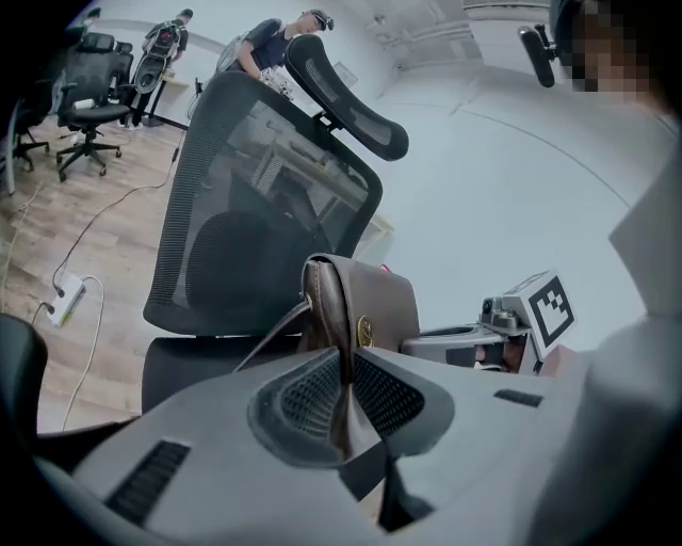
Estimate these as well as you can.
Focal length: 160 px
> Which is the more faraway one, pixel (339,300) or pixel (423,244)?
pixel (423,244)
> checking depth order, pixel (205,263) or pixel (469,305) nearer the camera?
pixel (205,263)
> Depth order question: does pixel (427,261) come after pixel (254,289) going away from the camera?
yes
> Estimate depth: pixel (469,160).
90.3 cm
